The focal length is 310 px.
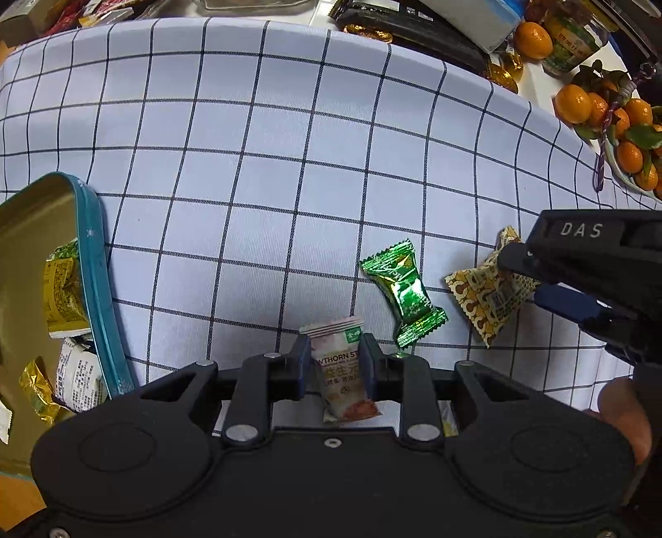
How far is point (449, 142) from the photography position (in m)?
0.202

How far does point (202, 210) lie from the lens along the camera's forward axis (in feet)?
0.588

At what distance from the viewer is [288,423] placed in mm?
168

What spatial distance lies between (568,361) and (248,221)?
0.273 meters

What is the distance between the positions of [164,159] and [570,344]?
13.59 inches

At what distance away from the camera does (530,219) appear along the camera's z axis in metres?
0.208

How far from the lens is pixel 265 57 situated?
16.4 cm

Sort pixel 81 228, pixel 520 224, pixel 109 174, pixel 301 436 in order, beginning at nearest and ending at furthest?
pixel 301 436
pixel 81 228
pixel 109 174
pixel 520 224

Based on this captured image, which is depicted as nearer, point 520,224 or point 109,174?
point 109,174

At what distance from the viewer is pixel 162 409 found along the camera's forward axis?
0.204ft

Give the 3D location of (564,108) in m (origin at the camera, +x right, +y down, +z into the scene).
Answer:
(0.234, -0.164, 0.217)

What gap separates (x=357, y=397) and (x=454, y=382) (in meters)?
0.069

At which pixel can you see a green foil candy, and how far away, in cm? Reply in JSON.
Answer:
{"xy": [403, 291], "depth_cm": 17.1}

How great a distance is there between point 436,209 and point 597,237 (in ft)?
0.406

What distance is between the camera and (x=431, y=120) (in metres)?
0.196

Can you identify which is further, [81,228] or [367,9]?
[367,9]

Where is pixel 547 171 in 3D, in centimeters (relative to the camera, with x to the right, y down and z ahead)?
(18.8, -8.7, 21.5)

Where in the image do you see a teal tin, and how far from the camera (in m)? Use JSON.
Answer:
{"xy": [89, 265], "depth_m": 0.139}

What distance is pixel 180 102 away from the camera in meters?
0.171

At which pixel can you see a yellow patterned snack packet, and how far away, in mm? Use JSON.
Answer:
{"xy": [486, 296], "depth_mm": 175}
